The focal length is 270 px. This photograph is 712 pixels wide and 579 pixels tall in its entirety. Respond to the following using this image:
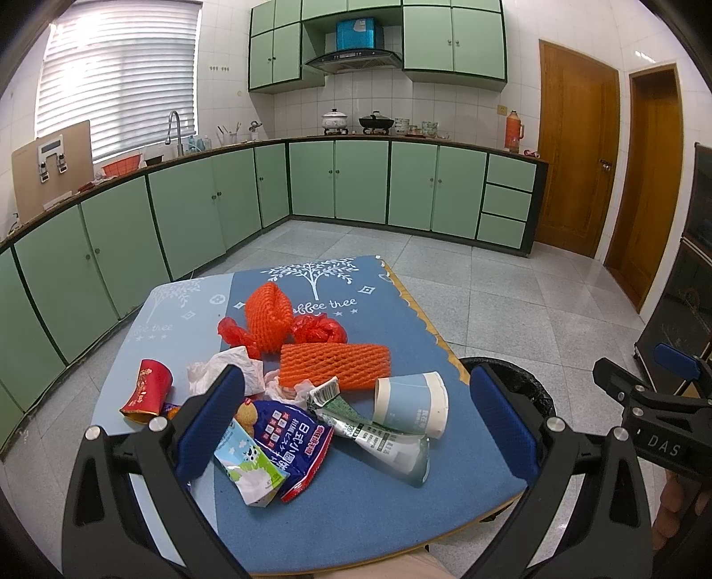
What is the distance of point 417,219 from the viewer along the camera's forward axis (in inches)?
81.70

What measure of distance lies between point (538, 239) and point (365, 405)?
2649 mm

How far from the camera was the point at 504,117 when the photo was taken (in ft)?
5.874

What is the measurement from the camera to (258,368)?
0.300 m

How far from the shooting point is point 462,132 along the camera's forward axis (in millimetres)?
2017

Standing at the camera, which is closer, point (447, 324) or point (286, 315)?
point (286, 315)

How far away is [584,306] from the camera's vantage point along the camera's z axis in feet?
4.331

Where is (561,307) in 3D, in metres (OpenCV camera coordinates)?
(1.233, 0.100, 1.320)

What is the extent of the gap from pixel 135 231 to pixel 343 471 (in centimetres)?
154.4

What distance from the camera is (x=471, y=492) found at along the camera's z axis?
7.98 inches

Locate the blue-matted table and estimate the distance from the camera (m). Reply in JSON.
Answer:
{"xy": [364, 503], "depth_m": 0.200}

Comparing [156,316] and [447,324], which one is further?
[447,324]

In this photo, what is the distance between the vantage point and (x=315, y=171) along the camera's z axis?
2170 mm

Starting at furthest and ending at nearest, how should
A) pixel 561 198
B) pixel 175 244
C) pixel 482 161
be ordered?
pixel 561 198
pixel 482 161
pixel 175 244

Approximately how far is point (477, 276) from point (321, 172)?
1504 mm

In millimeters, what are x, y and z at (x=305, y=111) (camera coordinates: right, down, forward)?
(-560, -1905, 2408)

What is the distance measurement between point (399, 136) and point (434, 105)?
659 millimetres

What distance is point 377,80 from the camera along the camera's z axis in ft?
6.622
